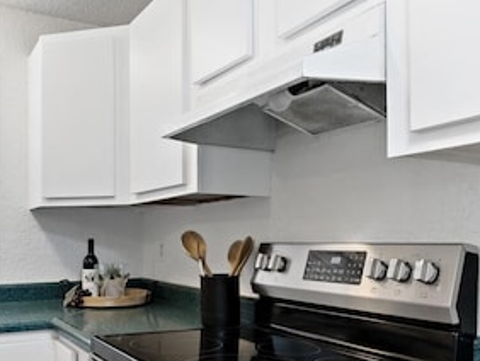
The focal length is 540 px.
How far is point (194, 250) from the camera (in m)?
2.020
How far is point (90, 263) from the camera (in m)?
2.555
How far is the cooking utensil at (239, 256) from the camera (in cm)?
186.1
